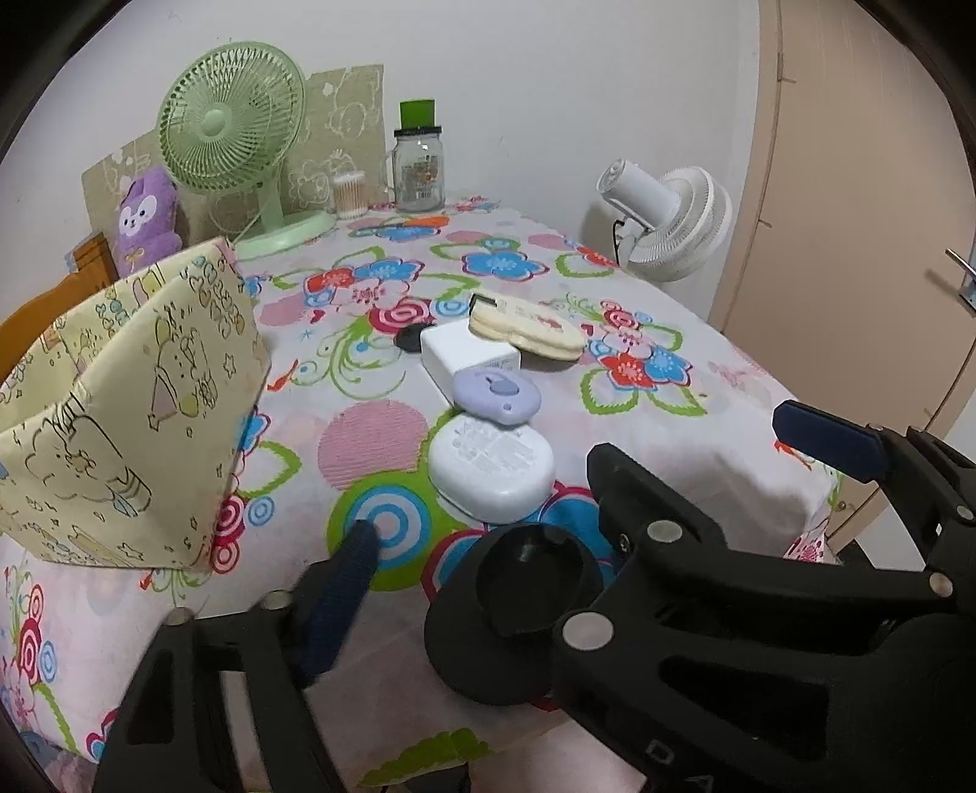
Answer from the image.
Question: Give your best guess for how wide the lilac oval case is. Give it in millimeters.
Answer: 39

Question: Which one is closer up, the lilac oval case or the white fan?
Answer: lilac oval case

